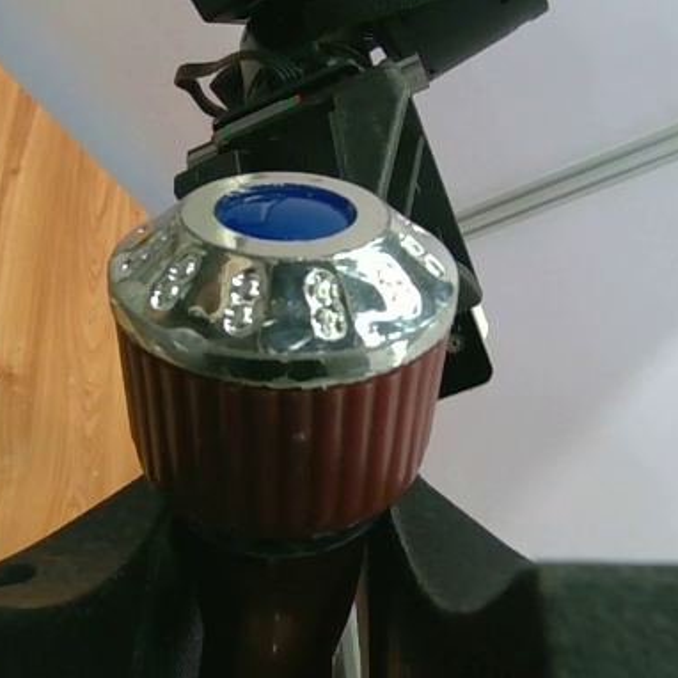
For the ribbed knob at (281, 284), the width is 3.3 centimetres.
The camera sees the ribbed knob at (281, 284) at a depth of 7.2 centimetres.
